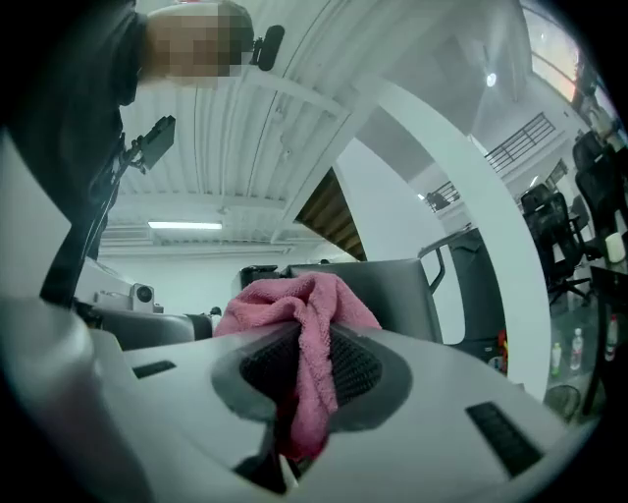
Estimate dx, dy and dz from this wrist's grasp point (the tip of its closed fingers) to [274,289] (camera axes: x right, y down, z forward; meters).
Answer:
(-0.023, -0.021, 0.006)

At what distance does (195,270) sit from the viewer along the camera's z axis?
2.897m

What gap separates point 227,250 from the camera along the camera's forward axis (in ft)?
10.147

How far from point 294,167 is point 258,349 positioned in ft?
7.521

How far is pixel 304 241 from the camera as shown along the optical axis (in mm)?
3726

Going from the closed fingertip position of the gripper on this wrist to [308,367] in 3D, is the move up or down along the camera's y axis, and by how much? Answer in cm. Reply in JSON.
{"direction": "down", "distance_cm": 3.3}

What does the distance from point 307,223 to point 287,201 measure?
29.26 inches

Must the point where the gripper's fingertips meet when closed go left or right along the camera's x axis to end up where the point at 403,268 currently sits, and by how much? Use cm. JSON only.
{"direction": "right", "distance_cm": 20.2}

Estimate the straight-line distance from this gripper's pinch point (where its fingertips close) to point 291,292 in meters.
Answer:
0.021

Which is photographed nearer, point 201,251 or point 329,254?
point 201,251

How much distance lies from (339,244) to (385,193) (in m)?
1.481

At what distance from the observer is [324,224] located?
3.037 m

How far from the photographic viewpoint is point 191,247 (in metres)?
2.760

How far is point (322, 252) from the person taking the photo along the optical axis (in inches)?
184.88

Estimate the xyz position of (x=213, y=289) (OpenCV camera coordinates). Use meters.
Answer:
(-2.251, 0.936, 2.937)

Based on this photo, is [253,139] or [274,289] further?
[253,139]

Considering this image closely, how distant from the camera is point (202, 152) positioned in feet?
4.452

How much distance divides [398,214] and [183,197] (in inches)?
128.59

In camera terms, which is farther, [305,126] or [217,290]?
[217,290]

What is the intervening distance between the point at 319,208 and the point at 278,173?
1.018 metres

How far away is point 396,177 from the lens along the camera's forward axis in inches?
115.22

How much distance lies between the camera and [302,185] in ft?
6.619

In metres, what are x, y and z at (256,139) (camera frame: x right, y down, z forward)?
(-0.659, -1.277, 1.459)

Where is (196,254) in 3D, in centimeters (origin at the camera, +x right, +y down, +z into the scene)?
(-272.8, 16.0, 297.1)

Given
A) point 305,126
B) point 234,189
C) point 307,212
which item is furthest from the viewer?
point 307,212

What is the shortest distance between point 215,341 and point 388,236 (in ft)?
5.728

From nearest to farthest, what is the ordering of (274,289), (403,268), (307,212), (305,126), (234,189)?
(274,289), (403,268), (305,126), (234,189), (307,212)
